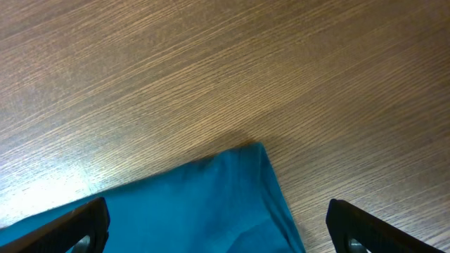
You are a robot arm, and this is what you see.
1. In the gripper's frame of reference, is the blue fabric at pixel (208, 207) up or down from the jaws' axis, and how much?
98 millimeters down
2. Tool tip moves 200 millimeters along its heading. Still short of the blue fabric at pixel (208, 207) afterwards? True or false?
False
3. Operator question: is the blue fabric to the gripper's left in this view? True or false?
True
